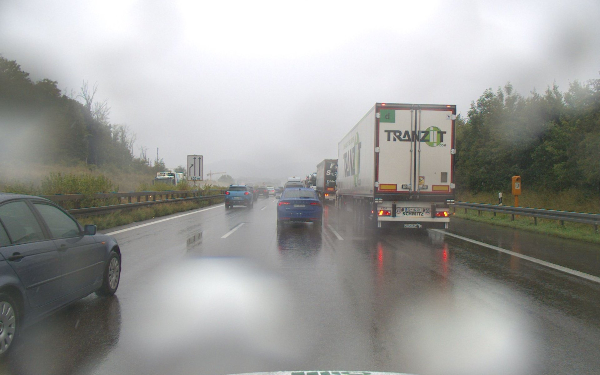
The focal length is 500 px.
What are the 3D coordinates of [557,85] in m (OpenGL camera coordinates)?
(14.04, 5.23, -28.10)

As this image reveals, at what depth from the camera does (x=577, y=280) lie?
334 inches

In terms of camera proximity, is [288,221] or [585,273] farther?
[288,221]

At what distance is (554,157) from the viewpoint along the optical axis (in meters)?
25.9

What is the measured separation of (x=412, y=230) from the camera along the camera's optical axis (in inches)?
1580

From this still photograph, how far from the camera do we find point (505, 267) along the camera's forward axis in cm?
1510

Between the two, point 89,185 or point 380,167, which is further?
point 89,185

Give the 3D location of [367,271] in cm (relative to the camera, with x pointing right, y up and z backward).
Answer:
(195, -259, -1583)

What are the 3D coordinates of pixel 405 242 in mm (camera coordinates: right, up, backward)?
(7979, -4386, -40120)

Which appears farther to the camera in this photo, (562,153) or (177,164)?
(177,164)

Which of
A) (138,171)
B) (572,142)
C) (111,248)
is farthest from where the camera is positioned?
(138,171)

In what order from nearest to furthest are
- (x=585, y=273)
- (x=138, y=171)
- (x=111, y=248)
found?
(x=111, y=248) < (x=585, y=273) < (x=138, y=171)

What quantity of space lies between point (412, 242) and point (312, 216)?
23.3 metres

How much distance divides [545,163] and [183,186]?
22.2m

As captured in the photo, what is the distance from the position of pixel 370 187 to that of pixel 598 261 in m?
7.31

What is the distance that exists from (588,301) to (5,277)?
7065 millimetres

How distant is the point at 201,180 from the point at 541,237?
95.3 feet

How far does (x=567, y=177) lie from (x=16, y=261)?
85.5ft

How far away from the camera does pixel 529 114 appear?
2801 cm

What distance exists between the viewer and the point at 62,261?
532 centimetres

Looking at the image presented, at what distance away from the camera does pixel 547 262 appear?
10.6 metres

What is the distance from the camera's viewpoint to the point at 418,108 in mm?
15911

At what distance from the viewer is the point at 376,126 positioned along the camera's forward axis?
1598cm
